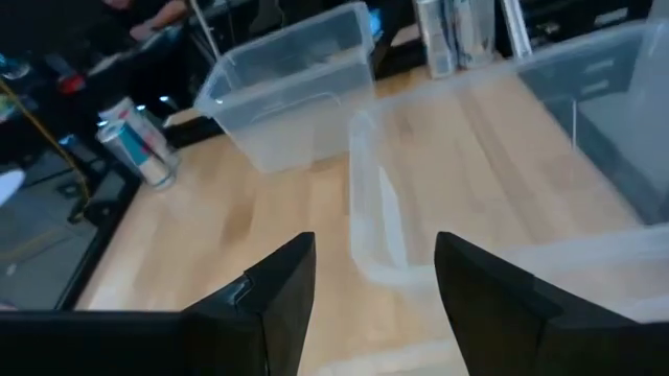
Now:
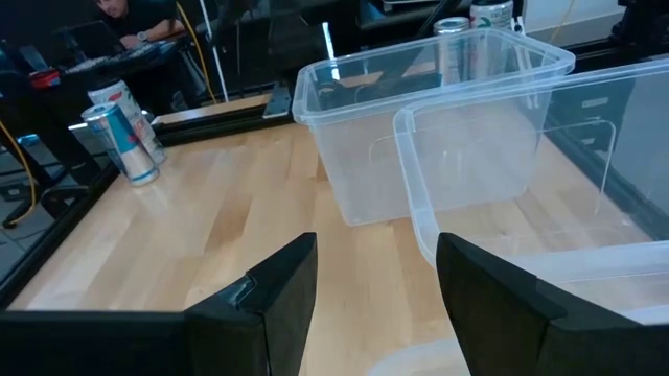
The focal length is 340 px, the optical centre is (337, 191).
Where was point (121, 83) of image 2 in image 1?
[125, 99]
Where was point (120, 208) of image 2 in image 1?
[147, 213]
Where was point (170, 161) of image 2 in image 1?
[185, 162]
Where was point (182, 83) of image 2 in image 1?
[196, 66]
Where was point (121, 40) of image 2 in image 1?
[131, 32]
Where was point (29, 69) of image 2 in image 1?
[57, 75]
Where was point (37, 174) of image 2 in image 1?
[85, 171]
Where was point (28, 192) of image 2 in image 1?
[81, 189]
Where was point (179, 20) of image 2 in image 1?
[181, 1]
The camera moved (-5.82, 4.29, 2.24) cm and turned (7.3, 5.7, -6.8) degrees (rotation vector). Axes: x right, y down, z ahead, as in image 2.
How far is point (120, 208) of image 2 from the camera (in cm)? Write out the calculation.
Same point in image 1: (147, 213)
Lens distortion: small
Corrected for the turn = (147, 213) rotated by (-7.3, -5.7, 6.8) degrees = (93, 233)
Parallax in x = 93 - 120 = -27 px
Pixels from centre = 93 - 337 = -244 px
Depth = (focal length * move right - pixels from centre * move ahead) / parallax = (340 * (-5.82) - (-244) * 2.24) / (-27) = (-1978.8 - (-546.56)) / (-27) = -1432.24 / (-27) = 53.0 cm
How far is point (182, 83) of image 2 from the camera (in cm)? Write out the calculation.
Same point in image 1: (196, 66)
Lens distortion: small
Corrected for the turn = (196, 66) rotated by (-7.3, -5.7, 6.8) degrees = (175, 91)
Parallax in y = 91 - 83 = 8 px, too small to triangulate
Depth by eye: about 227.5 cm
